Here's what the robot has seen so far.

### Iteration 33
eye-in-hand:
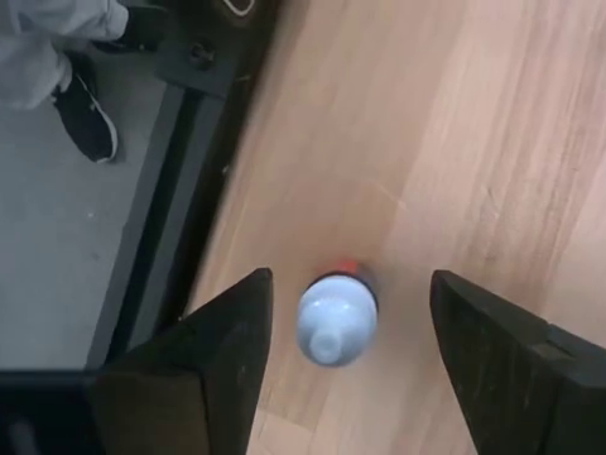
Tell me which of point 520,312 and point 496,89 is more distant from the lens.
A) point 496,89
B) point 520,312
A
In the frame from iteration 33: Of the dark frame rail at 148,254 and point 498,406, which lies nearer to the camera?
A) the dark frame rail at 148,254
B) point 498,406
B

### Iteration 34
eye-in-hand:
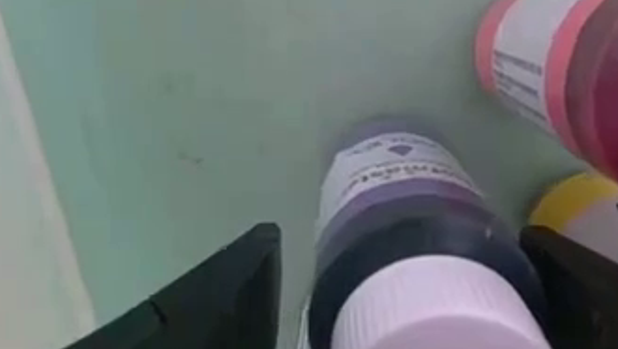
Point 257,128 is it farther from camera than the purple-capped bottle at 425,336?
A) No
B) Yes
B
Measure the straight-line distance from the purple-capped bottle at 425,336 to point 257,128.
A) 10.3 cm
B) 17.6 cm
A
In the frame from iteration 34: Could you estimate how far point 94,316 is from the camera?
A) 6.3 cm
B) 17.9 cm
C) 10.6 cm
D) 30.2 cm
B
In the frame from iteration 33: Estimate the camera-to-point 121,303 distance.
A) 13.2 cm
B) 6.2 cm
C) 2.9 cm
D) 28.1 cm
A
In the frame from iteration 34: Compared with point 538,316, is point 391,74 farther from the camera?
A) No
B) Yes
B
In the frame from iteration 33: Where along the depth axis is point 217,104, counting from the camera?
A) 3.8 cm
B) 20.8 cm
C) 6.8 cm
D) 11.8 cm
D
